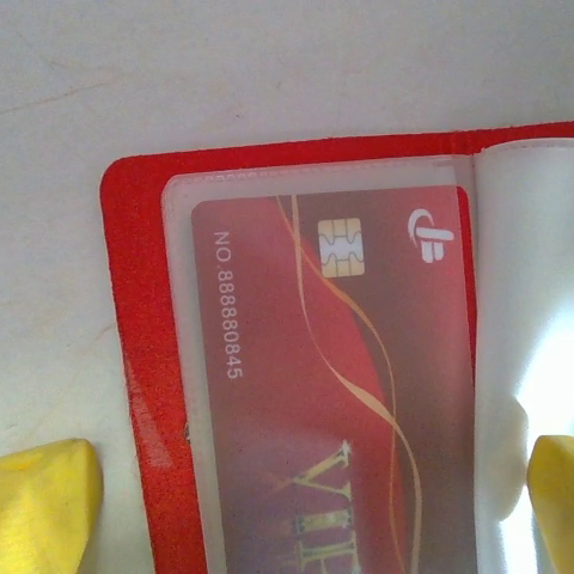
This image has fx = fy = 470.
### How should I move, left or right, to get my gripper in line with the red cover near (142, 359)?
left

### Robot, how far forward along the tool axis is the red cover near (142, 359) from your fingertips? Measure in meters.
0.01

